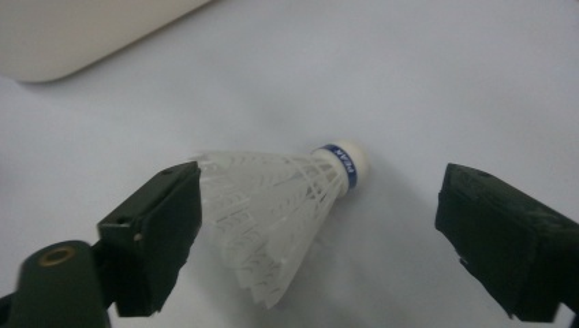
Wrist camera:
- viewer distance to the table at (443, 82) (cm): 19.1
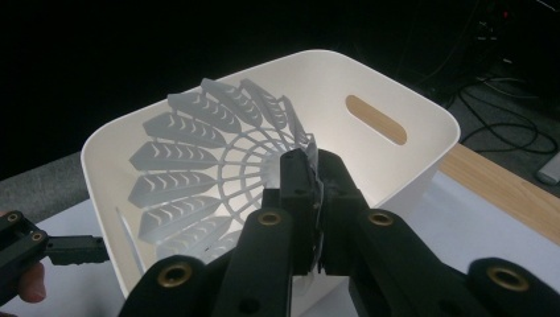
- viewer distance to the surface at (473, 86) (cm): 159.4
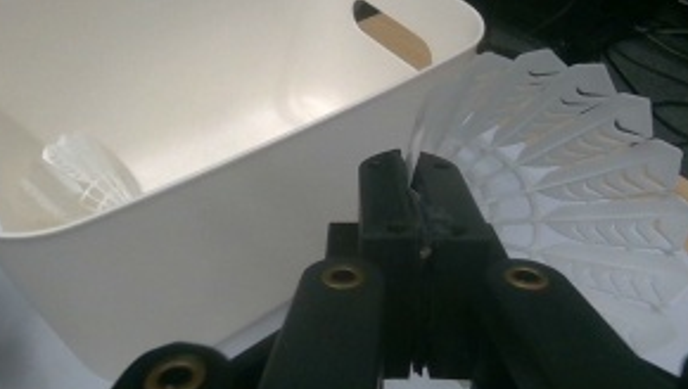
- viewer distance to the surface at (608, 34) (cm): 159.1
